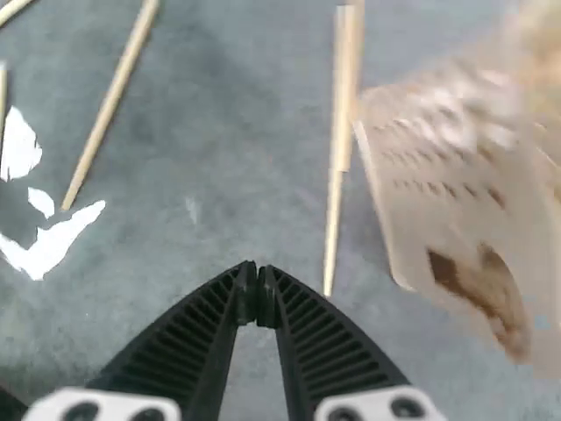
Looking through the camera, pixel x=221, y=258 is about 26.7 centimetres away.
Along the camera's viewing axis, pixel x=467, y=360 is 30.5 centimetres out.
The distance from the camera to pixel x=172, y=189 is 25.8 centimetres.
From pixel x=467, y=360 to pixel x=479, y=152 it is 21.3 centimetres.
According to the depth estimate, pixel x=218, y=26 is 25.6 centimetres from the camera.
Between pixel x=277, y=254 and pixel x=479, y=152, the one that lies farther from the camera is pixel x=277, y=254.
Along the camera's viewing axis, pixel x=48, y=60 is 24.0 centimetres out.
